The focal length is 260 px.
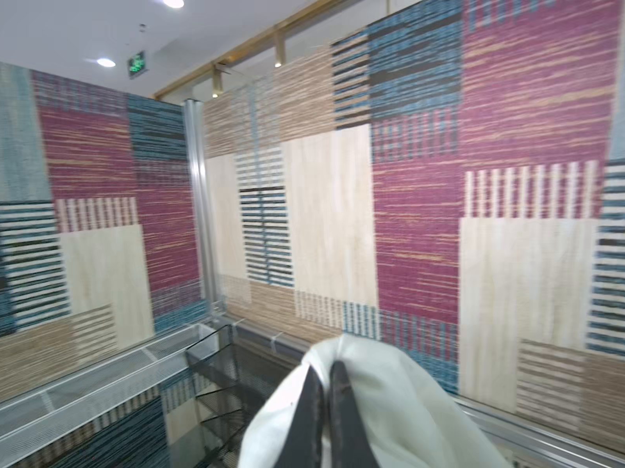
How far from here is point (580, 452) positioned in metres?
0.318

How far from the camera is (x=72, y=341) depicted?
22.44 inches

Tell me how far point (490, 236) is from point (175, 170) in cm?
72.8

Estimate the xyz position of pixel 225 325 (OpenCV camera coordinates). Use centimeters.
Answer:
(-23.4, 23.1, 72.6)

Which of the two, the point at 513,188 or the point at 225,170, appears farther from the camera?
the point at 225,170

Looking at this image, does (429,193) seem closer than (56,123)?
Yes

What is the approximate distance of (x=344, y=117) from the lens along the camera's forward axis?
0.444m

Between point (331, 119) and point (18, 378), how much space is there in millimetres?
724

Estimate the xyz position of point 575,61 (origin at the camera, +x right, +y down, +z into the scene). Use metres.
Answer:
(0.285, -0.175, 0.270)

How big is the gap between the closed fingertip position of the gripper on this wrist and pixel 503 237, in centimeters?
35.1

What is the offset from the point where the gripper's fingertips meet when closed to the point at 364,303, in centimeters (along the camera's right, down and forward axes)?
(9.5, 7.3, 39.9)

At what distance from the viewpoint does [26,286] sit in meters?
0.515

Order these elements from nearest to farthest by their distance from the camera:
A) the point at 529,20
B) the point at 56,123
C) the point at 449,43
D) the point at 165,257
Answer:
1. the point at 529,20
2. the point at 449,43
3. the point at 56,123
4. the point at 165,257

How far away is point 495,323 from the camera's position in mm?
366

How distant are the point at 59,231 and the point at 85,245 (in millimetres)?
48

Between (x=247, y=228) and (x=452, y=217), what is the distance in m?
0.457

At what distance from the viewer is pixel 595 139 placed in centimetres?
27.0

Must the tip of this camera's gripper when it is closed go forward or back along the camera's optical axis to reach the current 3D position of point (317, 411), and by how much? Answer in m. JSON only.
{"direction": "back", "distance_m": 0.024}

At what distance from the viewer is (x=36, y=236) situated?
52.1cm

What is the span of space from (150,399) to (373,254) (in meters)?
0.615

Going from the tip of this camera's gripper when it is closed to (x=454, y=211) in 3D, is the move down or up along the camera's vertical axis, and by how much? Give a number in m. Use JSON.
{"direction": "up", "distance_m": 0.080}

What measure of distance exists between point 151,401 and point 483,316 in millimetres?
730

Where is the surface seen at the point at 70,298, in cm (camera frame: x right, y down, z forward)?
(-49.4, 12.3, 56.4)

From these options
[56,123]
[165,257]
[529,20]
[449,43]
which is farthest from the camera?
[165,257]

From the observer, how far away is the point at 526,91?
29.7 cm

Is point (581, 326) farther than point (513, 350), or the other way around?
point (513, 350)

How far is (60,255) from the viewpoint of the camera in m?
0.548
